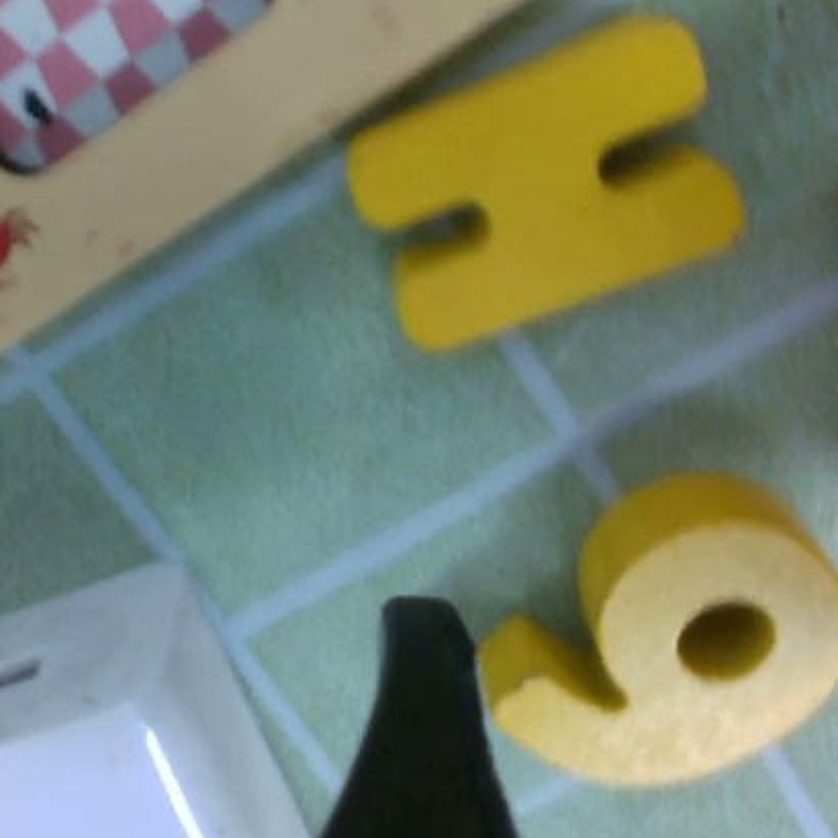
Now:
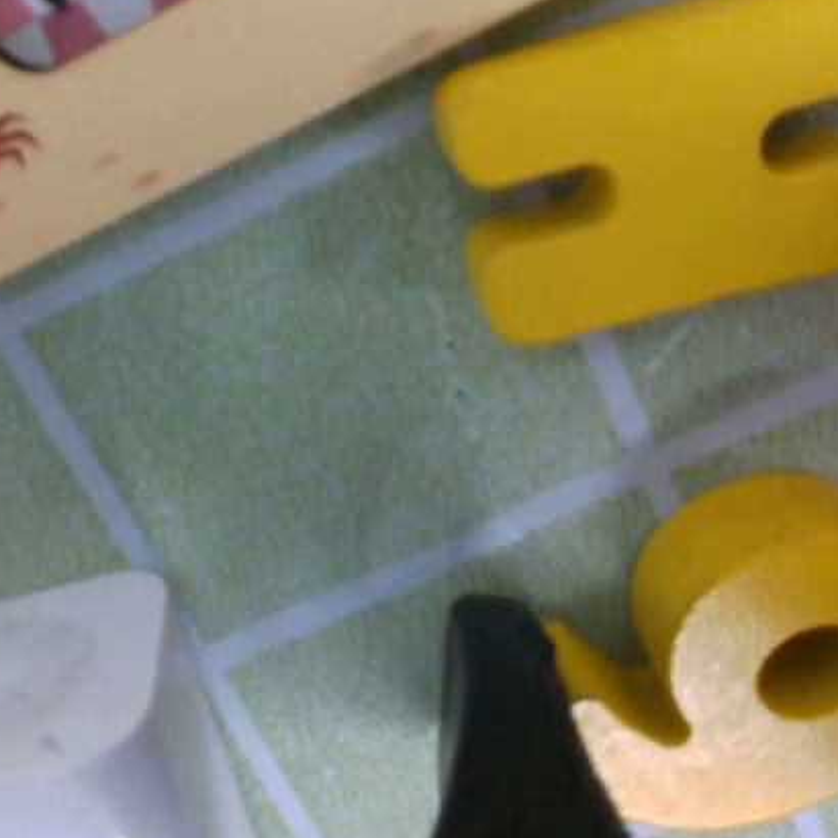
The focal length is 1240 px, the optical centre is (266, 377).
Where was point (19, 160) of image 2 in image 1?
[26, 243]
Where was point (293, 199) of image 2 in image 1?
[248, 249]
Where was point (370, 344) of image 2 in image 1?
[327, 359]
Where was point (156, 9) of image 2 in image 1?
[118, 113]
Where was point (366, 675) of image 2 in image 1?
[363, 635]
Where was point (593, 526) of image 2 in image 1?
[535, 493]
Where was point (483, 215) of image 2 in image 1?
[403, 245]
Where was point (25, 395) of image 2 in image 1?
[57, 426]
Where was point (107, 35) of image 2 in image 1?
[83, 138]
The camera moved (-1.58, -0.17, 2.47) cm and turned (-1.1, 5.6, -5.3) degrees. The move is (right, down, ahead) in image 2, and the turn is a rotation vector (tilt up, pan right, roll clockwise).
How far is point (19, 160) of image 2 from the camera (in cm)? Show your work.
In image 1: (26, 243)
Lens distortion: small
Without the rotation = (26, 243) rotated by (1.1, -5.6, 5.3) degrees = (-88, 188)
Parallax in x = -88 − 19 = -107 px
Pixels from centre = -88 − 266 = -354 px
Depth = (focal length × move right − pixels from centre × move ahead) ÷ parallax = (1240 × (-1.58) − (-354) × 2.47) ÷ (-107) = (-1959.2 − (-874.38)) ÷ (-107) = -1084.82 ÷ (-107) = 10.1 cm
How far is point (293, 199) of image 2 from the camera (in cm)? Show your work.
In image 1: (248, 249)
Lens distortion: small
Without the rotation = (248, 249) rotated by (1.1, -5.6, 5.3) degrees = (139, 217)
Parallax in x = 139 − 293 = -154 px
Pixels from centre = 139 − 266 = -127 px
Depth = (focal length × move right − pixels from centre × move ahead) ÷ parallax = (1240 × (-1.58) − (-127) × 2.47) ÷ (-154) = (-1959.2 − (-313.69)) ÷ (-154) = -1645.51 ÷ (-154) = 10.7 cm
